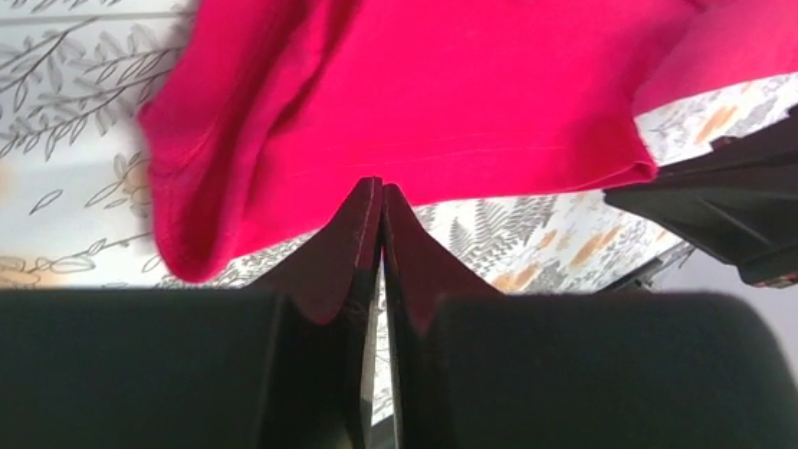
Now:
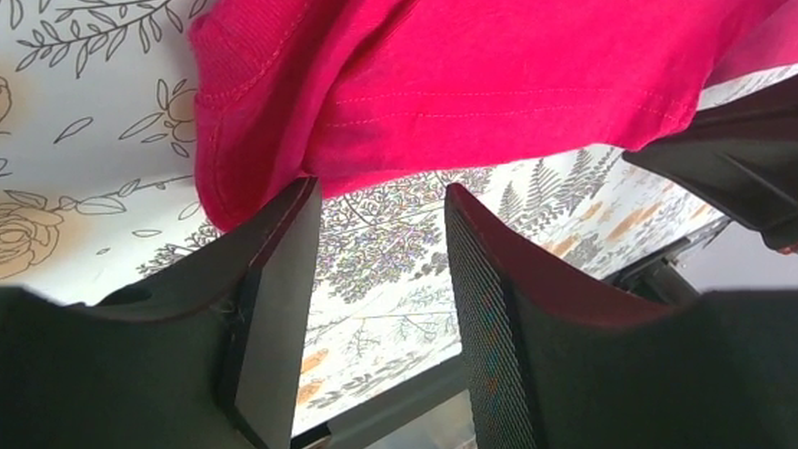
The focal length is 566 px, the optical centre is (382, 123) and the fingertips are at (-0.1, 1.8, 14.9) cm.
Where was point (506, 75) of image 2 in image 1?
[422, 127]
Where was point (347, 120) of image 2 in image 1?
[281, 175]
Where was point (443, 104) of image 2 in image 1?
[368, 155]
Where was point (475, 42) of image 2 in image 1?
[387, 102]
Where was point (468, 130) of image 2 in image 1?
[393, 176]
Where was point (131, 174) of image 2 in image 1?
[98, 235]
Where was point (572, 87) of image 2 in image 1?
[490, 131]
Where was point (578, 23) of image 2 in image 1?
[482, 79]
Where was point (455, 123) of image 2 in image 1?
[380, 169]
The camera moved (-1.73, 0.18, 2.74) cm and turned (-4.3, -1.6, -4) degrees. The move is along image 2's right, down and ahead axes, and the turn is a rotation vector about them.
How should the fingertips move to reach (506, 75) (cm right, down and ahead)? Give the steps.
Match in image 1: (422, 127)
Lens distortion: small
Without the rotation = (422, 127) rotated by (4.3, 1.6, 4) degrees = (439, 88)
Disparity in x = 439 - 506 = -67 px
Pixels from centre = 439 - 382 = 57 px
Depth = (focal length × move right - pixels from centre × move ahead) / disparity = (566 × (-1.73) - 57 × 2.74) / (-67) = (-979.18 - 156.18) / (-67) = -1135.36 / (-67) = 16.9 cm
Right of the camera = (x - centre x) × depth / focal length = (506 - 382) × 16.9 / 566 = 3.7 cm
Down from the camera = (y - centre y) × depth / focal length = (75 - 123) × 16.9 / 566 = -1.4 cm
Offset = (right, down, depth) - fingertips = (3.7, -1.4, 16.9) - (-0.1, 1.8, 14.9) = (3.8, -3.2, 2.0) cm
Between the fingers? no
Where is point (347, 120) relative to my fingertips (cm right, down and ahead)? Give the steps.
Match in image 1: (281, 175)
Lens distortion: small
Without the rotation = (281, 175) rotated by (4.3, 1.6, 4) degrees = (296, 126)
Disparity in x = 296 - 347 = -51 px
Pixels from centre = 296 - 382 = -86 px
Depth = (focal length × move right - pixels from centre × move ahead) / disparity = (566 × (-1.73) - (-86) × 2.74) / (-51) = (-979.18 - (-235.64)) / (-51) = -743.54 / (-51) = 14.6 cm
Right of the camera = (x - centre x) × depth / focal length = (347 - 382) × 14.6 / 566 = -0.9 cm
Down from the camera = (y - centre y) × depth / focal length = (120 - 123) × 14.6 / 566 = -0.1 cm
Offset = (right, down, depth) - fingertips = (-0.9, -0.1, 14.6) - (-0.1, 1.8, 14.9) = (-0.8, -1.9, -0.3) cm
Between the fingers? maybe
